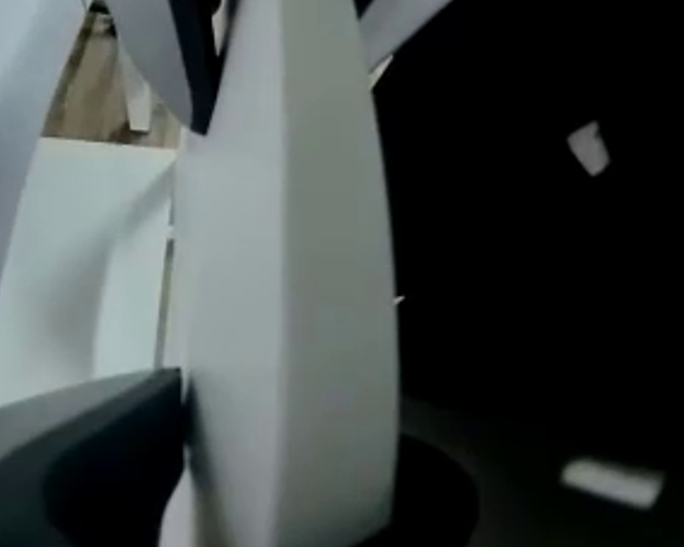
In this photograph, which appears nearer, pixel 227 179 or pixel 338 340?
pixel 338 340

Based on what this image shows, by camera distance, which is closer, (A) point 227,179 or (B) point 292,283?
(B) point 292,283

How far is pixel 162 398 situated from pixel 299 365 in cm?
6.0

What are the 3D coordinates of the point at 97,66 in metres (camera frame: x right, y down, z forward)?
(-0.654, -0.574, 0.738)

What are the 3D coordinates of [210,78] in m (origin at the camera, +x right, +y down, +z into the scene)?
(-0.035, -0.057, 0.090)

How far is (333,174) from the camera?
0.205 feet

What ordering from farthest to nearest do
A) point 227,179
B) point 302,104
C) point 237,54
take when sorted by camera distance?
point 227,179
point 237,54
point 302,104

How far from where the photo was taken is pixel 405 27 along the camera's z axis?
91 millimetres

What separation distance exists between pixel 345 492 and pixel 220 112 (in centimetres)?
9.2

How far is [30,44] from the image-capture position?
0.102 metres

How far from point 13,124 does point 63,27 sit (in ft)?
0.238

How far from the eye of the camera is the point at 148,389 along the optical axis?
9.3cm

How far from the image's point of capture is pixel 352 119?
0.174ft

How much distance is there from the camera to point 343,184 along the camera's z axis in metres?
0.064

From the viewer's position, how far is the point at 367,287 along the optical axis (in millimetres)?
68

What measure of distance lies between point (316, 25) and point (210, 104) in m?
0.059

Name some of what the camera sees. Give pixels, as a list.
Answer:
- pale seat (73, 275)

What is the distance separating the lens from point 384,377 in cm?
6.4
